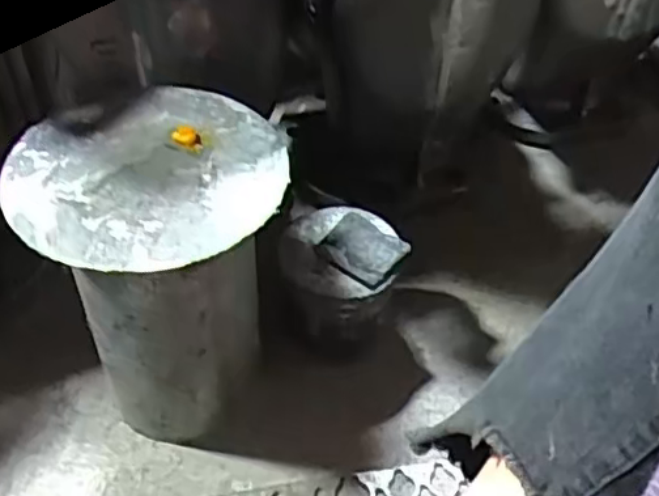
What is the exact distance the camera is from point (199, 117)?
0.455m

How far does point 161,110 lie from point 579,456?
30.3cm

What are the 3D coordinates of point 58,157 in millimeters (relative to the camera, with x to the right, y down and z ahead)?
(-153, -51, 425)

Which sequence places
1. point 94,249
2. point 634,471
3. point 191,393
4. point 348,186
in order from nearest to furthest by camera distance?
point 634,471 → point 94,249 → point 191,393 → point 348,186

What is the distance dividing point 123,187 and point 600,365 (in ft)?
0.852

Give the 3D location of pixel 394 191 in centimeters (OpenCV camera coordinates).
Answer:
(5.8, -5.1, 68.2)

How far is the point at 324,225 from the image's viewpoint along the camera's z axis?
563 millimetres

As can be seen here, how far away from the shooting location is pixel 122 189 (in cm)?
41.0

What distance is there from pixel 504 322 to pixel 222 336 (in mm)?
255

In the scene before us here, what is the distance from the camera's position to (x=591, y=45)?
27.84 inches

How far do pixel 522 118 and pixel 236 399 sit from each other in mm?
425

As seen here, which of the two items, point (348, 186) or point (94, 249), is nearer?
point (94, 249)

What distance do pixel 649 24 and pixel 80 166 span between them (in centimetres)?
52.1

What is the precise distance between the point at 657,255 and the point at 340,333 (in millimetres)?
270

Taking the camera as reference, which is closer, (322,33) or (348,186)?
(322,33)

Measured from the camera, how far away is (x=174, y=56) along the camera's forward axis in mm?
520

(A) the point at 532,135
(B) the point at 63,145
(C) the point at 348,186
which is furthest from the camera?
(A) the point at 532,135

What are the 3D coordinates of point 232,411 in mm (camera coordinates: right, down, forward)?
(-68, 114, 524)

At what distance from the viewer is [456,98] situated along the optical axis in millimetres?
635

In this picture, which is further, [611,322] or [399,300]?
[399,300]

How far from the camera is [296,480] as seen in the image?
52.3 cm

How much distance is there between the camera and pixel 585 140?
0.736m

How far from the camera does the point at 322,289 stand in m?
0.525
